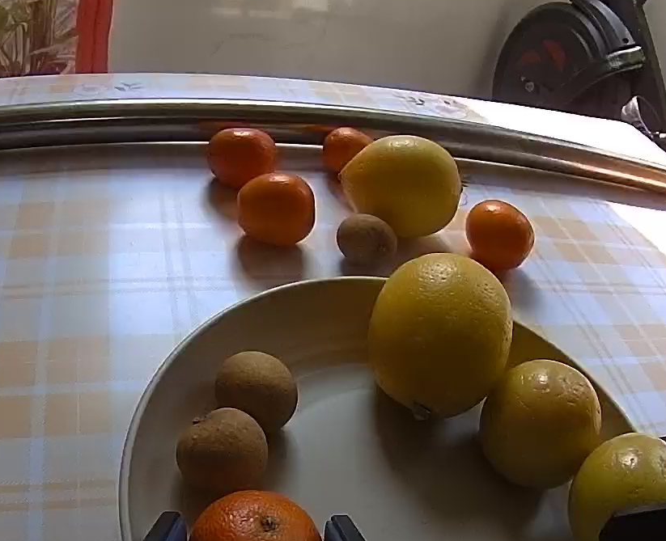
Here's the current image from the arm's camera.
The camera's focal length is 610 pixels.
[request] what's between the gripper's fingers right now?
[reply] there's an orange citrus fruit between the fingertips at the bottom of the view.
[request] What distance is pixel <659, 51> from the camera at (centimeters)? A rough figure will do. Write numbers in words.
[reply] one hundred twenty-eight centimetres
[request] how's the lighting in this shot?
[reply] it's uneven, with bright light on the right side of the table and the near sides of the fruit in shadow.
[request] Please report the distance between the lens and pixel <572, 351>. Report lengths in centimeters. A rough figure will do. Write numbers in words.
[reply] twenty-nine centimetres
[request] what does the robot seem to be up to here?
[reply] it looks like it's moving fruit onto or off a plate.
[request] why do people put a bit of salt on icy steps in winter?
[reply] salt lowers the freezing point of water, so it helps the ice melt.
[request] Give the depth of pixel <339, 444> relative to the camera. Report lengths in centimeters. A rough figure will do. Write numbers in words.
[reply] twenty-one centimetres
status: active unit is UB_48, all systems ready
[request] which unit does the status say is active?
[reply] the active unit is UB_48.
